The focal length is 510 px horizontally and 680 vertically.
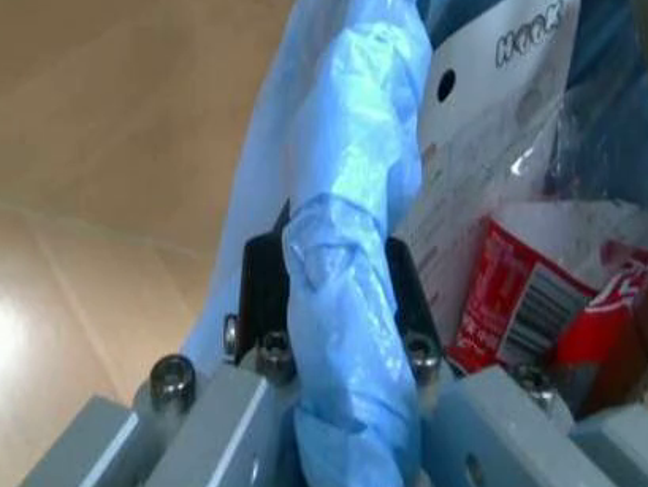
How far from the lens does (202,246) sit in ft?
2.976

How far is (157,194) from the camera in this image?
2.932 feet

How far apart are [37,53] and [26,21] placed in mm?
49

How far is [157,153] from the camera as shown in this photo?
90.8cm

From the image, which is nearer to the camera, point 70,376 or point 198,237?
point 70,376

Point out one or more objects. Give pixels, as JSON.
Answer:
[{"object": "red-labelled wrapper", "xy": [548, 292]}, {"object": "crinkled light-blue bag", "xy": [366, 157]}]

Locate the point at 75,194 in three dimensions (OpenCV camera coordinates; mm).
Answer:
(-420, -62, 840)

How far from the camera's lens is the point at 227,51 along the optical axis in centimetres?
100.2

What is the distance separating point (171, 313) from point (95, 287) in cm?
12.8

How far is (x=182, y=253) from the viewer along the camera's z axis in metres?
0.892

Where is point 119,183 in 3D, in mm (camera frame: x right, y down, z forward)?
(-355, -79, 872)

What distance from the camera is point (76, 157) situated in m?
0.851

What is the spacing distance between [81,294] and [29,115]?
0.822ft

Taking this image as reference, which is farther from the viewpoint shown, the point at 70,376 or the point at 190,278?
the point at 190,278

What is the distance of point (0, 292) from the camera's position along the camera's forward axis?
2.517 ft

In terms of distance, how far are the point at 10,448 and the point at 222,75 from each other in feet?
1.972

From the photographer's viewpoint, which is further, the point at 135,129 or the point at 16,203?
the point at 135,129

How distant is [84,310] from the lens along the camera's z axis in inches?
31.95
